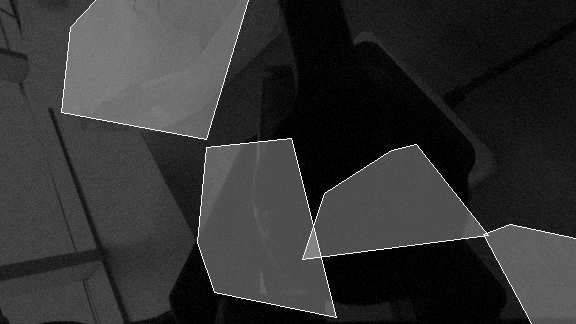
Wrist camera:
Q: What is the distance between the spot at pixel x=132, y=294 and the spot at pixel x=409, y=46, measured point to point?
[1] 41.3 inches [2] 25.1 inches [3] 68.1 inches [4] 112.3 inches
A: [3] 68.1 inches
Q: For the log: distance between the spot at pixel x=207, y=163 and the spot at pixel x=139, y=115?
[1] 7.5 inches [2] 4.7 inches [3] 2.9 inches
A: [3] 2.9 inches
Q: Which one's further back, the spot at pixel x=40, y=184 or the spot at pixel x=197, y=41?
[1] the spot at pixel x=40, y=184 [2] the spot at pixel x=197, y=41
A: [1] the spot at pixel x=40, y=184
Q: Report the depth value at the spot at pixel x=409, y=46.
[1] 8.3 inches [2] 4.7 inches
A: [1] 8.3 inches
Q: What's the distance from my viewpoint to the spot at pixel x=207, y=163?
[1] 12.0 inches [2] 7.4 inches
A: [1] 12.0 inches
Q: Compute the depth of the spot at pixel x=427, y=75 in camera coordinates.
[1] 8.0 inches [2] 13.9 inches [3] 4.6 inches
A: [1] 8.0 inches
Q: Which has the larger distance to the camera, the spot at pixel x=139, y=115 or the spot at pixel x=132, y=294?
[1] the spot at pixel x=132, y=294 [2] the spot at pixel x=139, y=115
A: [1] the spot at pixel x=132, y=294
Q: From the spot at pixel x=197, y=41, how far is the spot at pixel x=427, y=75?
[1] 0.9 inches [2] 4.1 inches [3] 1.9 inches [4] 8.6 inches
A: [4] 8.6 inches
